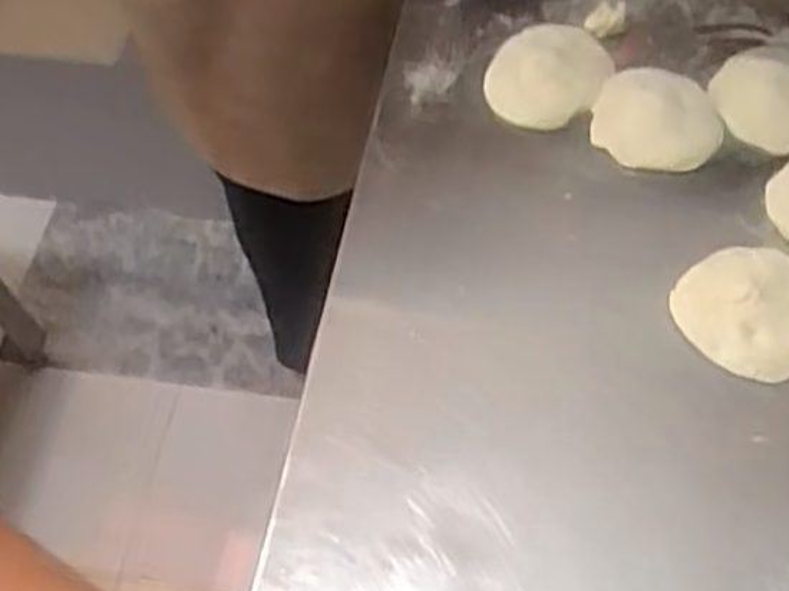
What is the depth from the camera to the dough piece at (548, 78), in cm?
68.9
